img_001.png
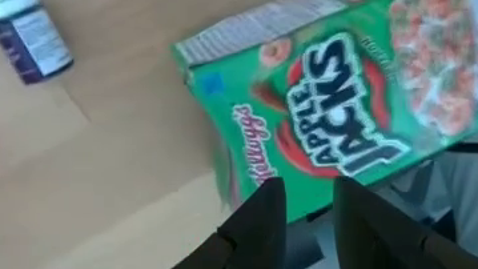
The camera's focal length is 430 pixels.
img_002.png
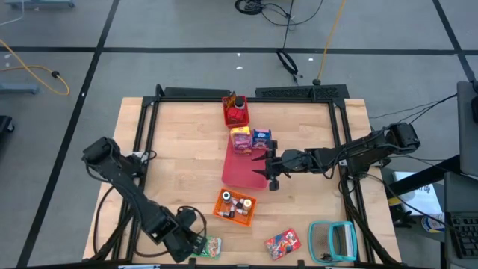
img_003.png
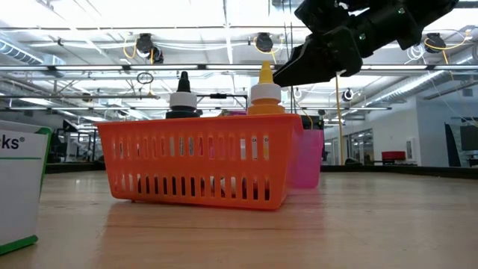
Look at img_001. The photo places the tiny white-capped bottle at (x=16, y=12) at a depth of 142 mm.
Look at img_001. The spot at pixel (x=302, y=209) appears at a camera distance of 168 mm.
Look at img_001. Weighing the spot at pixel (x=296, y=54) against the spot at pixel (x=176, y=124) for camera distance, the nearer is the spot at pixel (x=296, y=54).
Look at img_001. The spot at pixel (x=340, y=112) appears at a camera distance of 154 mm.
